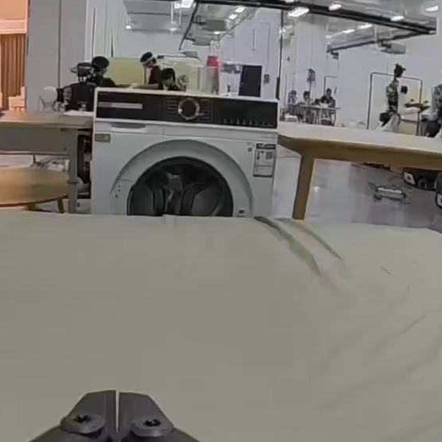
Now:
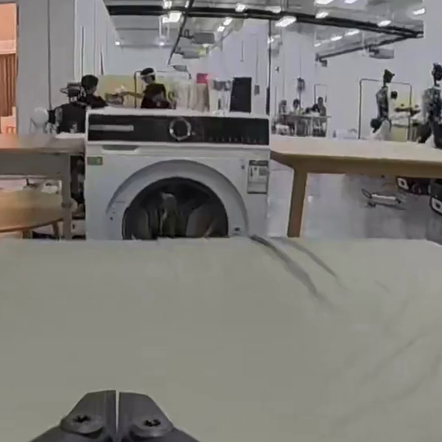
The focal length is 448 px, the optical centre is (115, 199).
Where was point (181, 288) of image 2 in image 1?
[185, 263]
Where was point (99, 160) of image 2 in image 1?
[107, 137]
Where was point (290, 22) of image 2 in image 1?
[302, 13]
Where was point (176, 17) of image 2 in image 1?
[188, 3]
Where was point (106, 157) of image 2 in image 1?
[114, 134]
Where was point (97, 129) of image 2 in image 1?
[106, 106]
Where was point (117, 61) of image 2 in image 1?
[128, 45]
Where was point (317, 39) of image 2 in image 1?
[329, 31]
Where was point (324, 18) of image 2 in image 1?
[337, 10]
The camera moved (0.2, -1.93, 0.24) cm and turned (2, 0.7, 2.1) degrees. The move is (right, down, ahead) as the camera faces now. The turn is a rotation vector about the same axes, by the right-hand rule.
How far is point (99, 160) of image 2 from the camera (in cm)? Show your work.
Match in image 1: (107, 137)
Lens distortion: small
With the camera's turn undone = (107, 137) rotated by (-2, -0.7, -2.1) degrees = (100, 153)
Shift in y = 153 - 160 = -7 px, too small to triangulate
Depth by eye ≈ 139.1 cm
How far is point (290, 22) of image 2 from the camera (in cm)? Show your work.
Match in image 1: (302, 13)
Lens distortion: too large to triangulate
Depth by eye ≈ 721.5 cm
